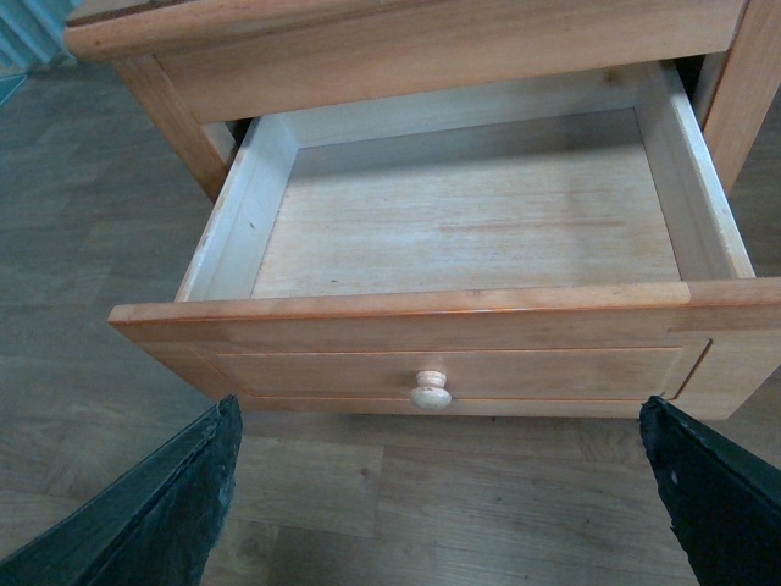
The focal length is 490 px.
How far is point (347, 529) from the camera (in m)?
0.59
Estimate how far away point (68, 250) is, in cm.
104.7
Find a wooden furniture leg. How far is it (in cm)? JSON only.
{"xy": [204, 147], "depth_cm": 40.5}
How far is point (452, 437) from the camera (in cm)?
61.9
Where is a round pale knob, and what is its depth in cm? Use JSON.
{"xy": [430, 397], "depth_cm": 28.4}
